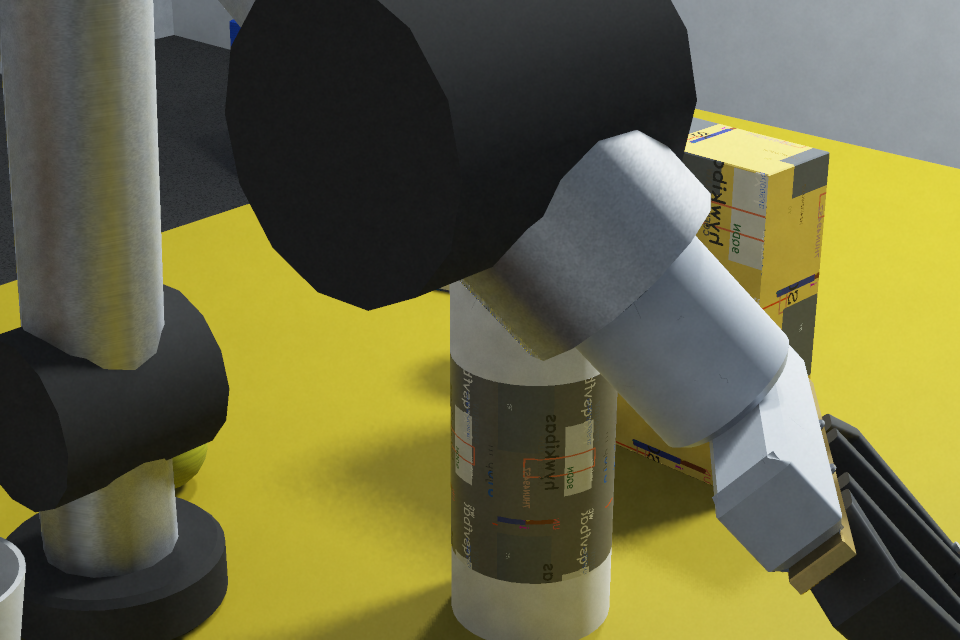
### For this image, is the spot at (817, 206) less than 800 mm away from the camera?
no

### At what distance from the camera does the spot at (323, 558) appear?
995 mm

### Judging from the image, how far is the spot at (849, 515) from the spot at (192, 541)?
524 mm

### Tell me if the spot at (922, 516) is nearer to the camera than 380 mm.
no

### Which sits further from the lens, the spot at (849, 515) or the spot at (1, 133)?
the spot at (1, 133)

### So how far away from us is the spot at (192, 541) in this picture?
945 mm

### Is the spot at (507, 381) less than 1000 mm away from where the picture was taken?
yes

